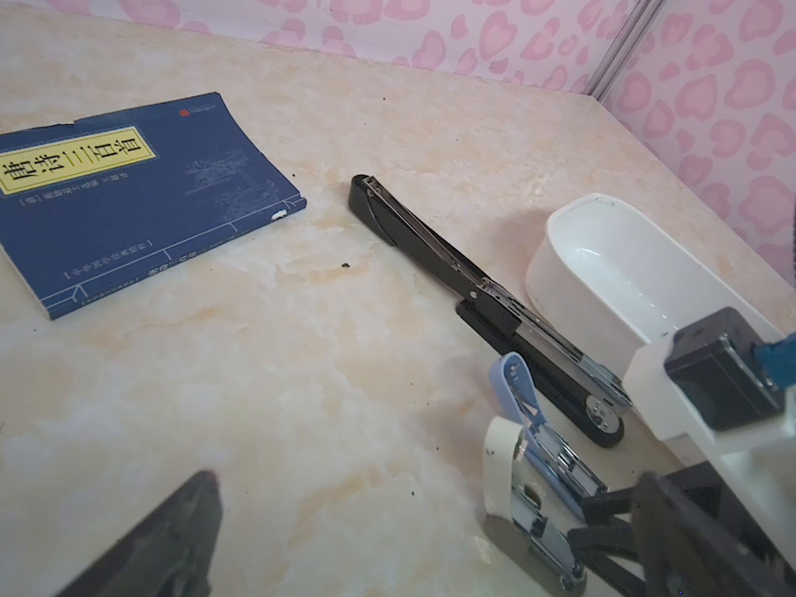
### How far in the gripper's pointing direction does the long black stapler at pixel (x=577, y=383) lie beyond the fingertips? Use centimetres.
~19.9cm

### Is the blue book at pixel (x=102, y=198) at a distance of less than 50cm from the tips of the gripper fingers?
yes

### how far left or right do the fingers have to go to be in line with the long black stapler at pixel (x=577, y=383)
Use centimetres.
right 12.6cm

